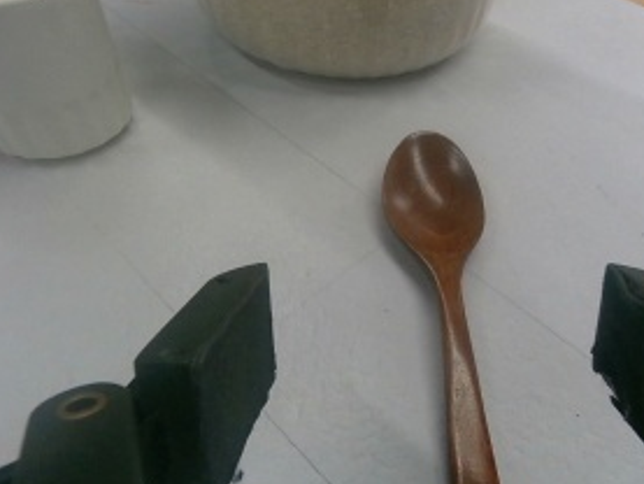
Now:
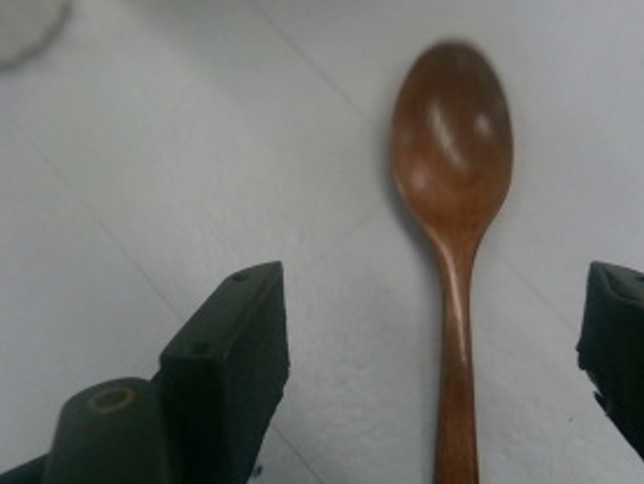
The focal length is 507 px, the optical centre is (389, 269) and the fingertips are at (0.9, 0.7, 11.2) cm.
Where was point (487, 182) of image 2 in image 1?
[465, 216]
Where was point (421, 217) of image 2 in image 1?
[412, 243]
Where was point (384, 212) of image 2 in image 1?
[381, 253]
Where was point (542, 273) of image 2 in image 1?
[525, 293]
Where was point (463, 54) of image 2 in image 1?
[435, 138]
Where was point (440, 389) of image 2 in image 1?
[446, 390]
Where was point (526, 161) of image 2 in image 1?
[496, 218]
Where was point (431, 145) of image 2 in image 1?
[417, 190]
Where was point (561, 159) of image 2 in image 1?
[524, 213]
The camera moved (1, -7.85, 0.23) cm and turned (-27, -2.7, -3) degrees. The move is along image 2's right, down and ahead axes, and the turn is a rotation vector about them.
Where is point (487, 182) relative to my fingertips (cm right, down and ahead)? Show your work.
Match in image 1: (465, 216)
Lens distortion: small
With the camera's turn undone = (465, 216) rotated by (27, 2.7, 3) degrees = (517, -56)
Parallax in y = -56 - 182 = -238 px
Pixels from centre = -56 - 269 = -325 px
Depth = (focal length * move down - pixels from centre * move ahead) / parallax = (507 * (-7.85) - (-325) * 0.23) / (-238) = (-3979.95 - (-74.75)) / (-238) = -3905.2 / (-238) = 16.4 cm
Right of the camera = (x - centre x) * depth / focal length = (487 - 389) * 16.4 / 507 = 3.2 cm
Down from the camera = (y - centre y) * depth / focal length = (182 - 269) * 16.4 / 507 = -2.8 cm
From the fingertips = (right, down, depth) - fingertips = (3.2, -2.8, 16.4) - (0.9, 0.7, 11.2) = (2.3, -3.5, 5.2) cm
If I closed now, would that point be between the fingertips? no
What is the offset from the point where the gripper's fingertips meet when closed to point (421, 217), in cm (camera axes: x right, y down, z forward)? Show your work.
Match in image 1: (412, 243)
Lens distortion: small
With the camera's turn undone = (412, 243) rotated by (27, 2.7, 3) degrees = (450, -21)
Parallax in y = -21 - 217 = -238 px
Pixels from centre = -21 - 269 = -290 px
Depth = (focal length * move down - pixels from centre * move ahead) / parallax = (507 * (-7.85) - (-290) * 0.23) / (-238) = (-3979.95 - (-66.7)) / (-238) = -3913.25 / (-238) = 16.4 cm
Right of the camera = (x - centre x) * depth / focal length = (421 - 389) * 16.4 / 507 = 1.0 cm
Down from the camera = (y - centre y) * depth / focal length = (217 - 269) * 16.4 / 507 = -1.7 cm
From the fingertips = (right, down, depth) - fingertips = (1.0, -1.7, 16.4) - (0.9, 0.7, 11.2) = (0.1, -2.4, 5.2) cm
If I closed now, would that point be between the fingertips? no
